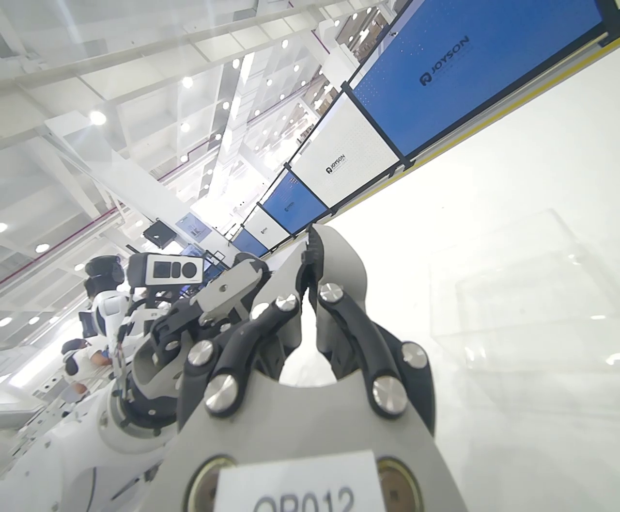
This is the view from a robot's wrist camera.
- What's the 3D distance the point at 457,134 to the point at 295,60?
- 7.1 m.
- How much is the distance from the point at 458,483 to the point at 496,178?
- 0.3 m.
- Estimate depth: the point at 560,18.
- 1.3 m.
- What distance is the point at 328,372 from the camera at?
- 0.3 m.
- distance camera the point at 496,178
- 0.3 m.
